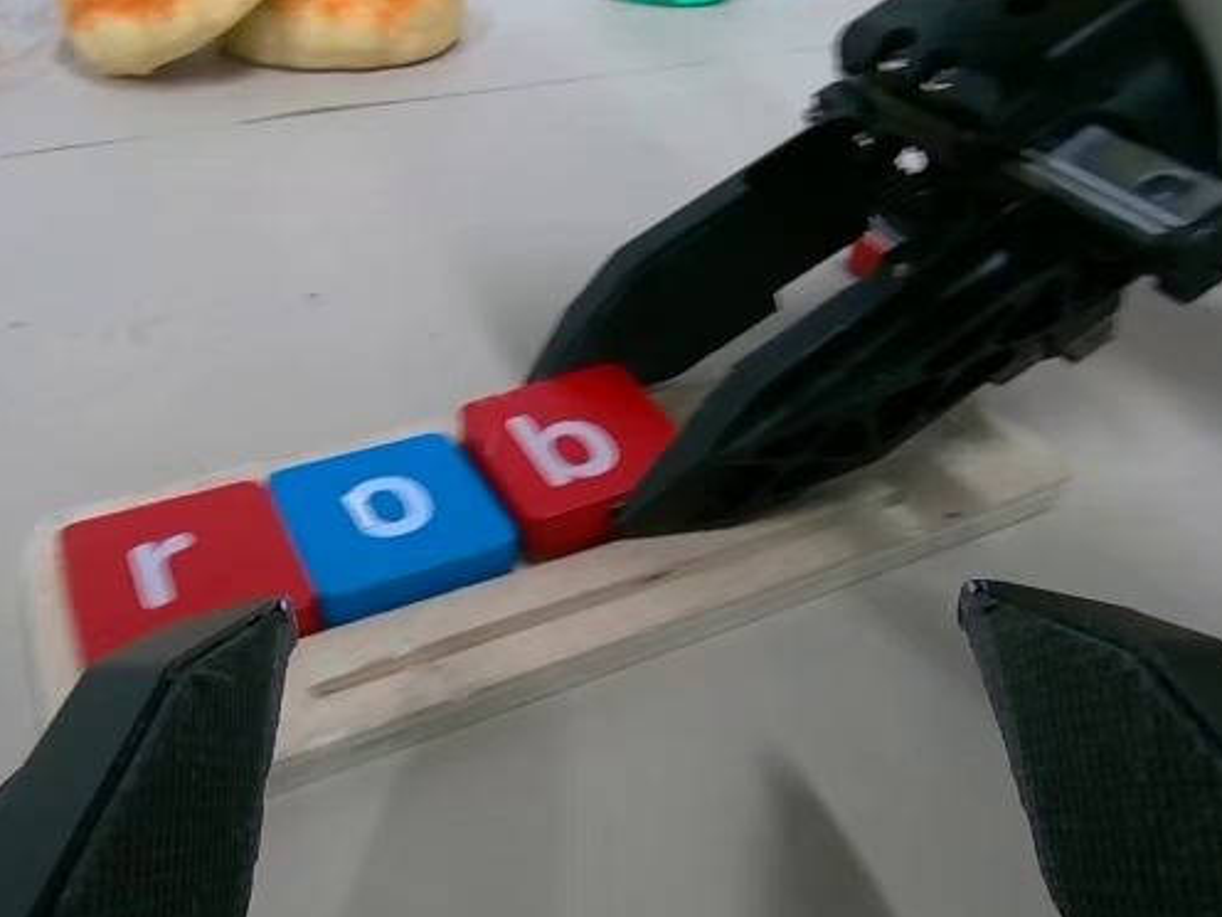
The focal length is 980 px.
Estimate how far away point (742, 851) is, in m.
0.122
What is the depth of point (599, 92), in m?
0.333
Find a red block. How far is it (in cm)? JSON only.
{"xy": [565, 444], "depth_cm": 16.1}
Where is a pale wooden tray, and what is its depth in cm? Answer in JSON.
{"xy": [385, 681], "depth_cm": 13.6}
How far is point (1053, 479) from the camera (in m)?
0.174
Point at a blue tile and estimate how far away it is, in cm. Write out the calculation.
Location: (395, 526)
Edges: (298, 552), (488, 492)
Span in pixels = sqrt((488 - 298)^2 + (552 - 492)^2) = 199 px
Physical span ≈ 3.1 cm
Depth = focal length * physical span / span in pixels = 980 * 3.1 / 199 = 15.3 cm
